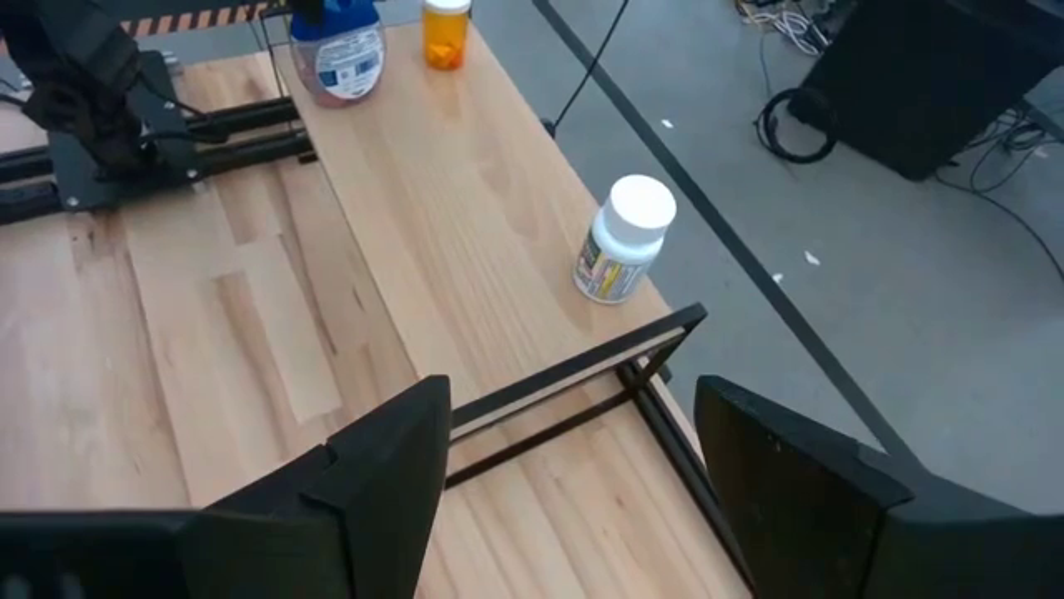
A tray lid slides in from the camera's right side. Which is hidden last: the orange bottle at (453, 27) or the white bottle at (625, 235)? The orange bottle.
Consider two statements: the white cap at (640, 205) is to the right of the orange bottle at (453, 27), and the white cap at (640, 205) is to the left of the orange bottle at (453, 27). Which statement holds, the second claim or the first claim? The first claim.
